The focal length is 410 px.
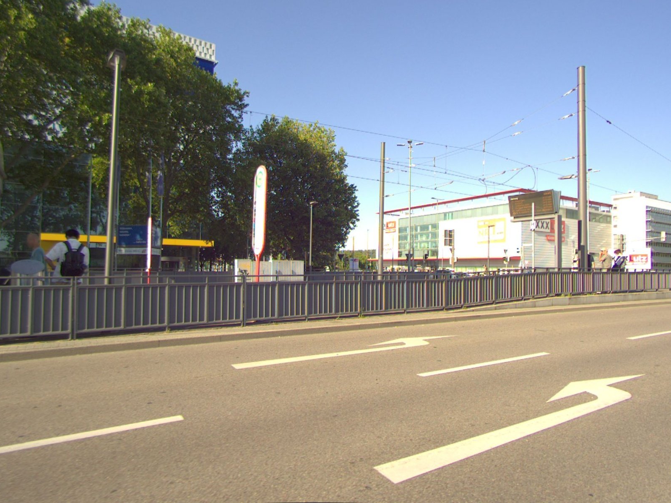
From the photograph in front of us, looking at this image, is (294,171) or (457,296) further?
(294,171)

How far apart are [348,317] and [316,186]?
3363 centimetres

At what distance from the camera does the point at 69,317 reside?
6243 millimetres

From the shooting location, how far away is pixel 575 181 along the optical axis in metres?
16.3

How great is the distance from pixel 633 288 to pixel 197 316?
18490 mm

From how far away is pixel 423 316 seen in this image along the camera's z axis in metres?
9.88

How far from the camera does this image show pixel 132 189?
35.6 m

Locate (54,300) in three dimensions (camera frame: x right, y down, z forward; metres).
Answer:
(-4.35, 0.73, 6.19)

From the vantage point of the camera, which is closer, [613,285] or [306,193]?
[613,285]

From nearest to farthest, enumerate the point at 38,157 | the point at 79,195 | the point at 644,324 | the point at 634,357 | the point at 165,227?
the point at 634,357, the point at 644,324, the point at 38,157, the point at 79,195, the point at 165,227

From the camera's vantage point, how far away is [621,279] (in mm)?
17269

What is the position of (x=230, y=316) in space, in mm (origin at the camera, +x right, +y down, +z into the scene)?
(-2003, 1187, 7719)

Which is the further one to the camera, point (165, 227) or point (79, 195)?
point (165, 227)

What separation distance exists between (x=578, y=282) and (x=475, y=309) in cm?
634

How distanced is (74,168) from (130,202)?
621cm

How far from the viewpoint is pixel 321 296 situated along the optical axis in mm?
8944

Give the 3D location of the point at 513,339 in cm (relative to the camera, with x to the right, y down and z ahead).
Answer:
(335, 159, 792)

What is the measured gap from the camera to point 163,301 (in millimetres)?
7063

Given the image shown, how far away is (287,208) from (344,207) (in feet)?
18.6

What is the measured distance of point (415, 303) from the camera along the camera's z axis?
34.6 feet

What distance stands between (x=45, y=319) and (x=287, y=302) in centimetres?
419

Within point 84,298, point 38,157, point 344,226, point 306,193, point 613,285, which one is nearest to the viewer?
point 84,298

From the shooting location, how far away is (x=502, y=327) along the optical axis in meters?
9.33
